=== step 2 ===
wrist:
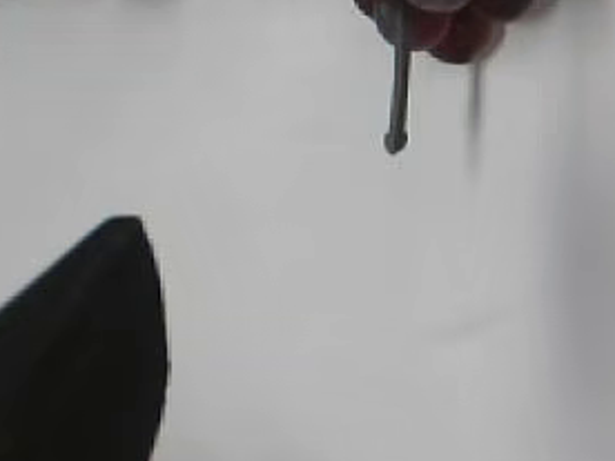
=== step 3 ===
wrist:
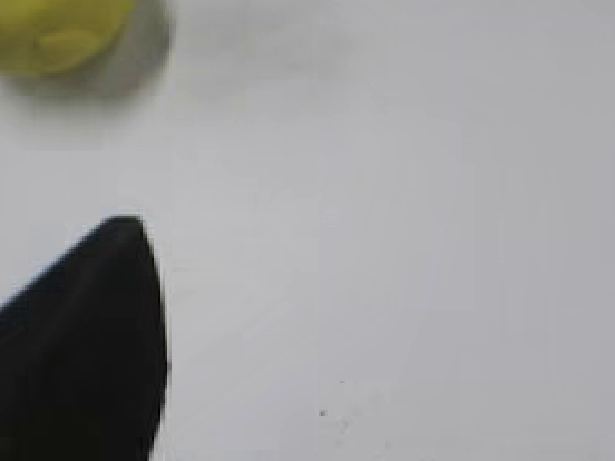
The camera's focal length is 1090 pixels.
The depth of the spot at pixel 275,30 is 0.37 meters.
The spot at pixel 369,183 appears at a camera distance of 0.34 meters.
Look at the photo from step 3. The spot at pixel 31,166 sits 0.36 meters from the camera.
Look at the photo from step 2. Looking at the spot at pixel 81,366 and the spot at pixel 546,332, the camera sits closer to the spot at pixel 81,366.
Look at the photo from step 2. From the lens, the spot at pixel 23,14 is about 0.29 meters away.
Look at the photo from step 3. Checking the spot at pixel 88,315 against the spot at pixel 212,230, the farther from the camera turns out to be the spot at pixel 212,230.
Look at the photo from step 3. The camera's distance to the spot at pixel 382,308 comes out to 0.33 meters.
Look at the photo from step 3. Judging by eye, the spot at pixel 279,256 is 0.34 meters from the camera.
